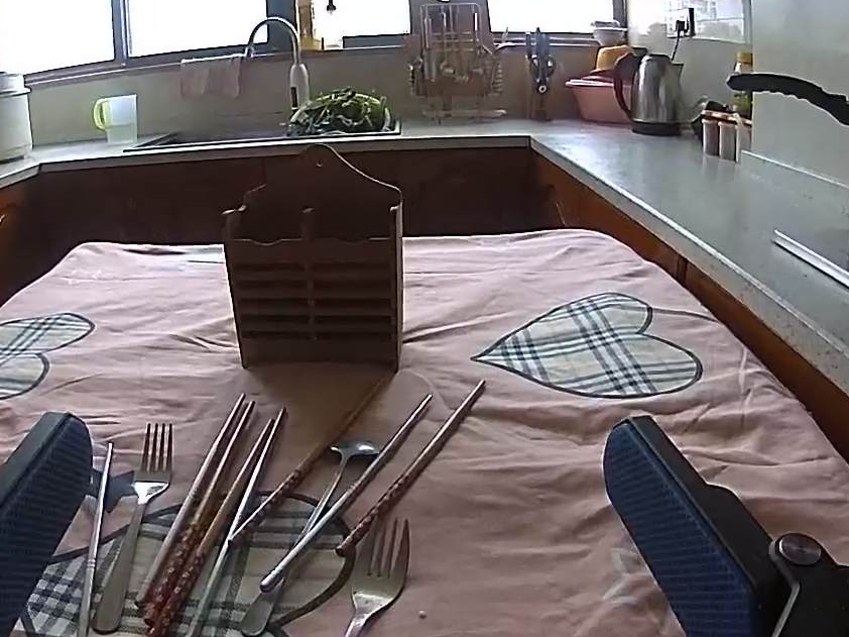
Question: Taking the kettle as the fixed target, in which direction, right or left, must the wooden slatted utensil holder @ <317, 239> travel within the frame?
1. left 2. right
Answer: 2

Question: Against the kettle, is the wooden slatted utensil holder @ <317, 239> nearer to or farther from the camera? Choose closer or farther.
1. farther 2. closer
Answer: 2

Question: Up or down in the image: which way must the kettle move to reach the wooden slatted utensil holder @ <317, 239>?
1. down 2. up
Answer: 1

